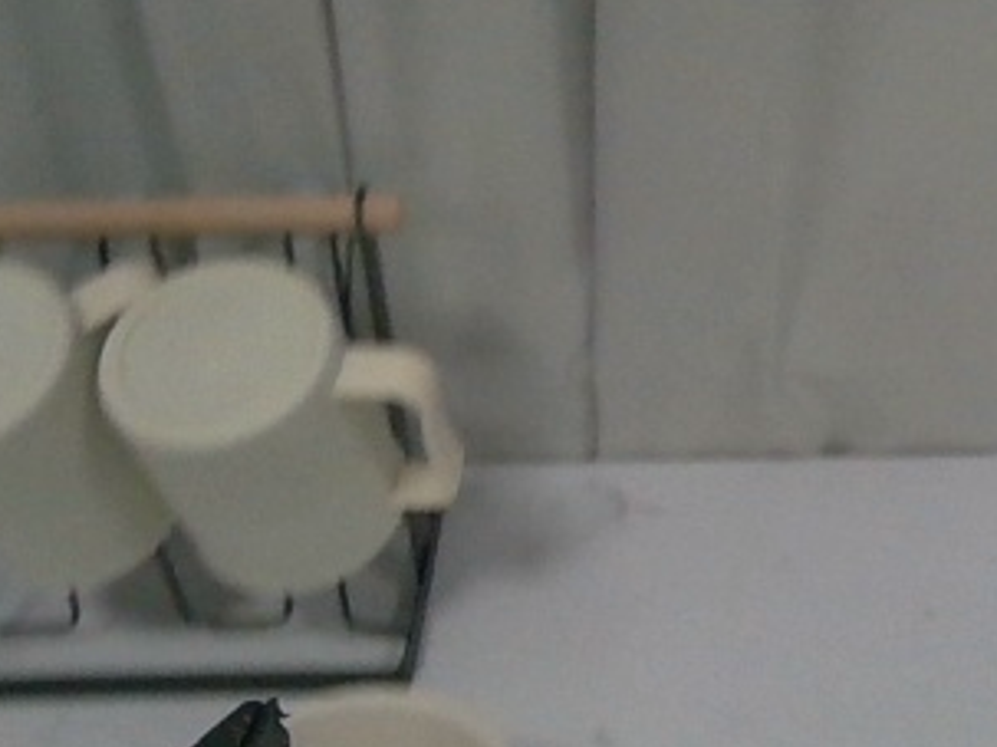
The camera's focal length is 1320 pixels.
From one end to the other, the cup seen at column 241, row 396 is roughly 12 cm.
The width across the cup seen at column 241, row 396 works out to 8 cm.
